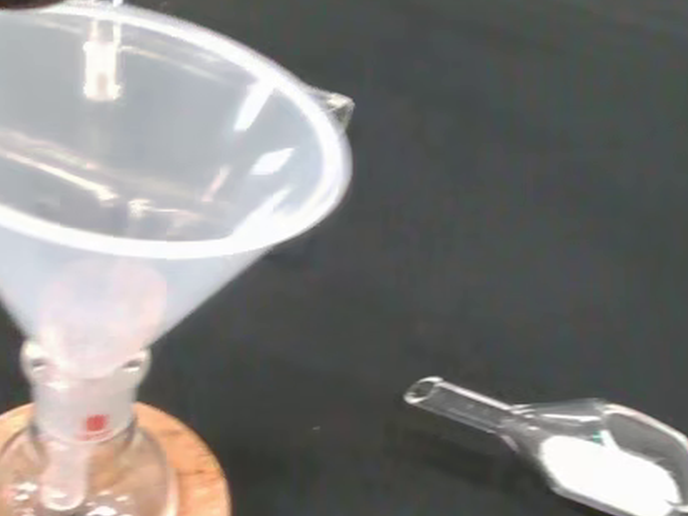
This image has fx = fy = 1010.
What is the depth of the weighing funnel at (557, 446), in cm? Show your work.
Actual size: about 2.9 cm
Endpoints: (545, 480), (575, 401)
Size in the image = sqrt((575 - 545)^2 + (480 - 401)^2) = 85 px
Distance from the camera = focal length * actual size / size in the image = 1010 * 2.9 / 85 = 34.5 cm
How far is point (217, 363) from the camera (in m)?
0.35
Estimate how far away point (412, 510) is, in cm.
33.2
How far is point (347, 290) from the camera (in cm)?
38.9
